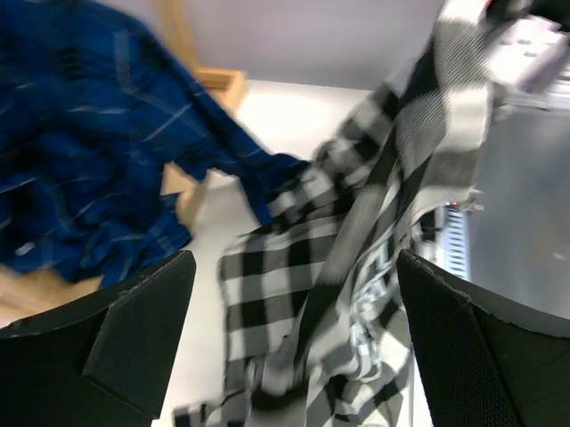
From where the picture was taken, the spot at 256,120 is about 74 centimetres away.
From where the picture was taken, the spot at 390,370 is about 42 centimetres away.
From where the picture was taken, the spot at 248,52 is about 79 centimetres away.
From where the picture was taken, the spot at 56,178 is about 50 centimetres away.
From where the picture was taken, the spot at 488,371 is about 8 centimetres away.
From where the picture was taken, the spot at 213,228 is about 61 centimetres away.
